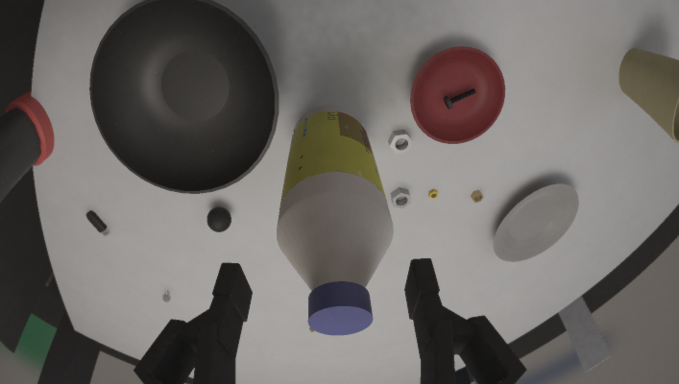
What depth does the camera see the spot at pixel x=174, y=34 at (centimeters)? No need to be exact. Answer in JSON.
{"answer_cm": 19}
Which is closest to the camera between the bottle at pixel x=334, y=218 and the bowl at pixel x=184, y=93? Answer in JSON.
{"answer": "bottle"}
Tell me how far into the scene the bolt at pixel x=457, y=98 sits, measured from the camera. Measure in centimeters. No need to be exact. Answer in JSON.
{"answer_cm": 23}
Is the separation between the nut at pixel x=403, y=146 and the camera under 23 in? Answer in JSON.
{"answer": true}
